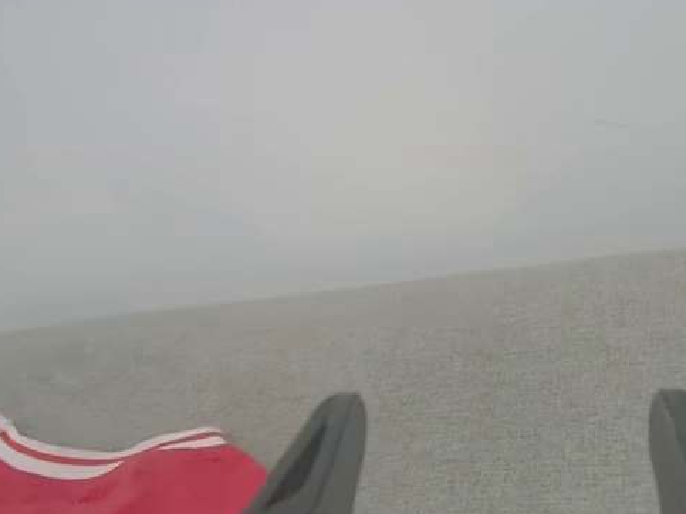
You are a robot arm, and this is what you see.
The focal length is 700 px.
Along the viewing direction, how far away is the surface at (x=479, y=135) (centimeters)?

53.3

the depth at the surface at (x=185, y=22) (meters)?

0.548

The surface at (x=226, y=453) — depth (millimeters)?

312

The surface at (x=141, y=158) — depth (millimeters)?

621

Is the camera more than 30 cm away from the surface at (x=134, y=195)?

Yep.

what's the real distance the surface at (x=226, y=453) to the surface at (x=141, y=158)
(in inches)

14.4

